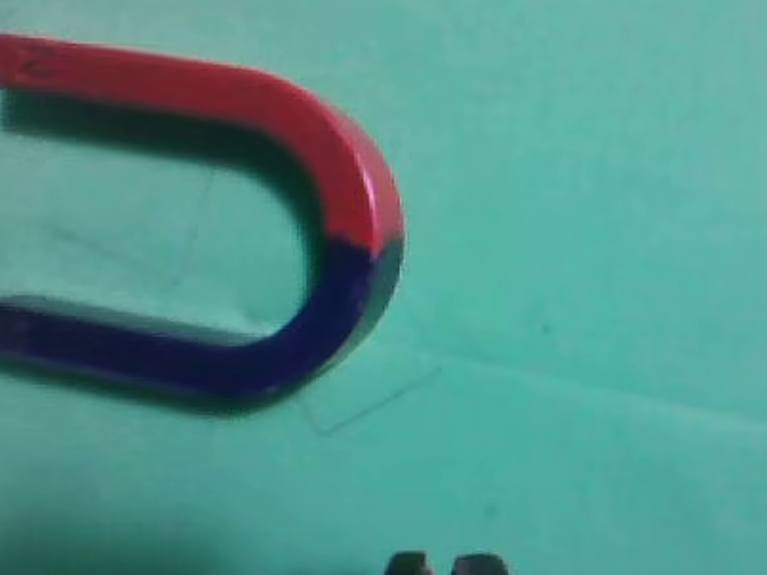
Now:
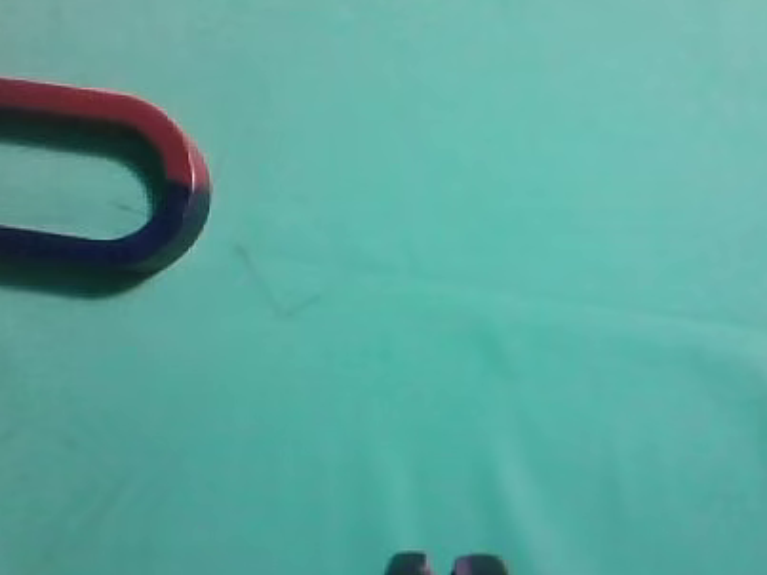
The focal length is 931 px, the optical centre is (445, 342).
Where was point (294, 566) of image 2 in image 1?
out of view
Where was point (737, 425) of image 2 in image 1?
out of view
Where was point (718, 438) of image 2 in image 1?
out of view
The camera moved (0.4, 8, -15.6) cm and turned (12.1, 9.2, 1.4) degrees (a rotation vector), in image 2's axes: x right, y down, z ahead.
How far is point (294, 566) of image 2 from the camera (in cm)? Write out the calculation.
Match in image 1: out of view, so can't triangulate
Depth by eye ≈ 35.7 cm
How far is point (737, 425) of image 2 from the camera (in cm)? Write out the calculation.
Match in image 1: out of view, so can't triangulate
Depth by eye ≈ 36.7 cm
